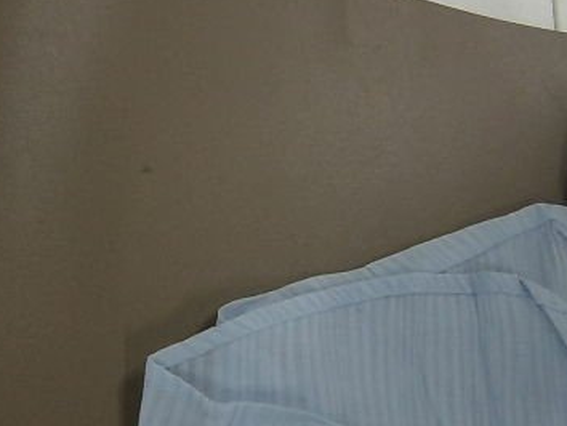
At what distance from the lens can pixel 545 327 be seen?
32.9 cm

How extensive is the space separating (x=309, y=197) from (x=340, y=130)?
1.41 inches

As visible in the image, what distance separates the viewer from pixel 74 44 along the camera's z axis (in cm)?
29.3

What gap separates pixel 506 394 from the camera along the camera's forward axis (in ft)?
1.03

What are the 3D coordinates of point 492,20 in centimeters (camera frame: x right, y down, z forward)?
(10.4, -9.7, 37.3)

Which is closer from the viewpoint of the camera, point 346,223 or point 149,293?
point 149,293

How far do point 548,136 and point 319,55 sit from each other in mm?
119

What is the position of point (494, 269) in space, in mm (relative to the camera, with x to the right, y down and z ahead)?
(90, 24, 329)

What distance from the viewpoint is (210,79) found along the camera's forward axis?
0.31 m

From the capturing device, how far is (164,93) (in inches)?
11.85

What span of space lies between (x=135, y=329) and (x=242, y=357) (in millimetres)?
41

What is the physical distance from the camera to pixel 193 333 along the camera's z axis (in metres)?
0.28

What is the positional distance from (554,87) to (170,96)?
19.5 cm

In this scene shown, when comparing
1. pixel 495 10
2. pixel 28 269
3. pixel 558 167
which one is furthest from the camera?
pixel 495 10

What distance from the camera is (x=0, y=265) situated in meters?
0.26

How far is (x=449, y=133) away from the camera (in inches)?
13.56

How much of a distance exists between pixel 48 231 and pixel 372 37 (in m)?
0.17

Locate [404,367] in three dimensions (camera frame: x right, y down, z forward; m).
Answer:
(0.047, 0.060, 0.301)

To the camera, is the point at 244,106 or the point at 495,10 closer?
the point at 244,106

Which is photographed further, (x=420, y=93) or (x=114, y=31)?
(x=420, y=93)

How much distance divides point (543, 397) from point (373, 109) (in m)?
0.14

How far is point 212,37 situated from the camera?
0.32m

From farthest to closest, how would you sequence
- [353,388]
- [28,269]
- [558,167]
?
[558,167], [353,388], [28,269]
